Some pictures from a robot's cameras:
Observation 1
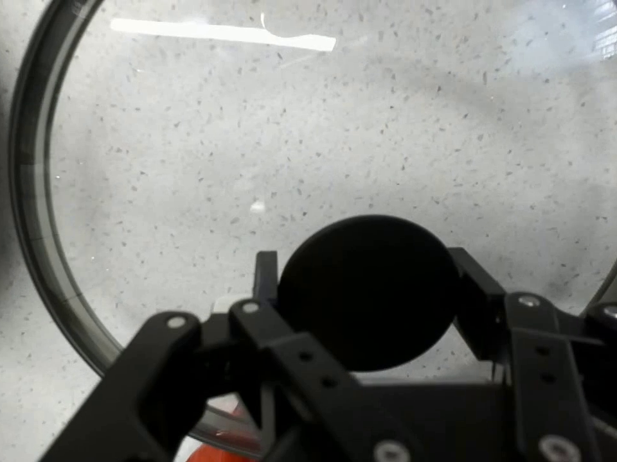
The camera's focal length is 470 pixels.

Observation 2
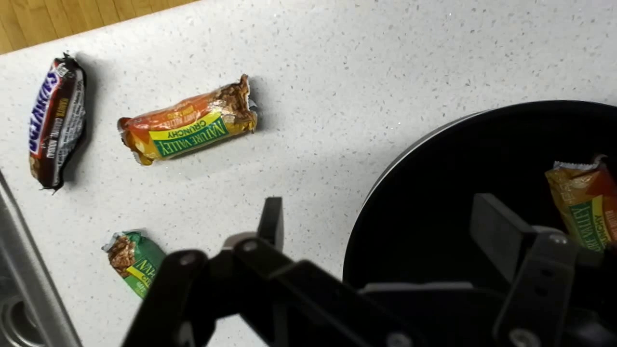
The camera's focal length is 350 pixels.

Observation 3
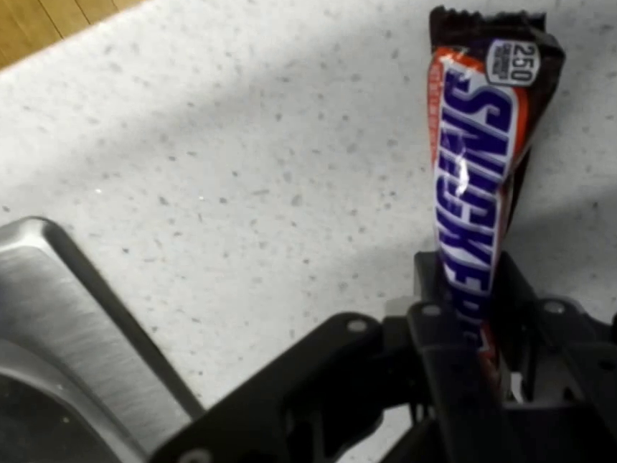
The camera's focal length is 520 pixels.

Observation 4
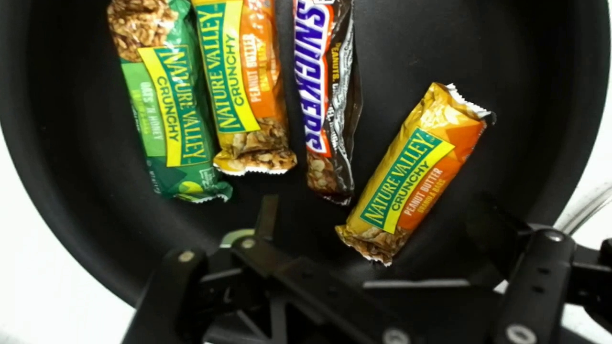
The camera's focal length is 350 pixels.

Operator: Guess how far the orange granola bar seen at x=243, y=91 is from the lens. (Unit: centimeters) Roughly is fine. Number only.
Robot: 18
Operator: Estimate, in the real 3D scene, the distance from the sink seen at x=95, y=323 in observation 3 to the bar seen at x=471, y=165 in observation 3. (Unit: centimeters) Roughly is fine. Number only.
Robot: 15
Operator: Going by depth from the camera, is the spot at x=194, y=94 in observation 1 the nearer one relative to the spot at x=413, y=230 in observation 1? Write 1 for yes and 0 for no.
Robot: 0
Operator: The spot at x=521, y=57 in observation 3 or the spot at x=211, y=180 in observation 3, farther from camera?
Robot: spot at x=211, y=180 in observation 3
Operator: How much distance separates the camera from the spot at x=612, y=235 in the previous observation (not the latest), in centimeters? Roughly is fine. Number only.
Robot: 17
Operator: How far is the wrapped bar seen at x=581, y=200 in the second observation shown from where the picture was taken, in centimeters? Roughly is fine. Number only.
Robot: 28
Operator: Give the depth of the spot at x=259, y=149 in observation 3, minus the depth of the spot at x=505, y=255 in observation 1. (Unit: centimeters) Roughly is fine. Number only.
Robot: -10
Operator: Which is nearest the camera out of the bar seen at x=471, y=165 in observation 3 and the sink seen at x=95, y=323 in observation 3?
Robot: bar
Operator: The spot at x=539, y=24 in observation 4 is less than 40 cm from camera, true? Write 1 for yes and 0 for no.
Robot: 1
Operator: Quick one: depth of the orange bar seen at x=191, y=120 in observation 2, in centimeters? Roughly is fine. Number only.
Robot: 29
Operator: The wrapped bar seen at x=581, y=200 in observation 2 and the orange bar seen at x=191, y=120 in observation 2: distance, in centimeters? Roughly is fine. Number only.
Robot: 32
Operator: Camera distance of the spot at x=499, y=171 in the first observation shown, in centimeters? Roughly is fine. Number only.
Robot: 25
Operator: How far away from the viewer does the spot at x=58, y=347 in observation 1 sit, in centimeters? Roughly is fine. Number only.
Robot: 29
